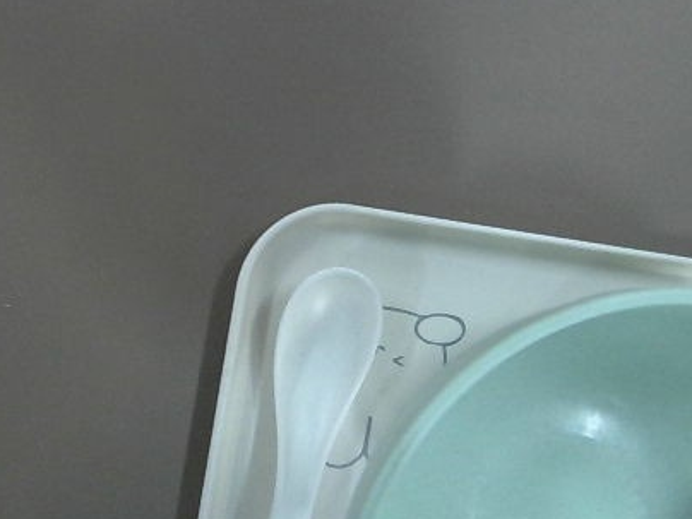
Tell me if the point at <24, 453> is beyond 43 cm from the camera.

no

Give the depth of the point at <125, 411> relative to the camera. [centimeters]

approximately 28.8 cm

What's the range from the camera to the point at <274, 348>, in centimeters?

approximately 28.5 cm

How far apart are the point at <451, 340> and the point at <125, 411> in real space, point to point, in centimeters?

approximately 12.4 cm

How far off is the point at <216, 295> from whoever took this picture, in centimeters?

approximately 28.9 cm

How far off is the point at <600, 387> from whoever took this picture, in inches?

approximately 8.2 in

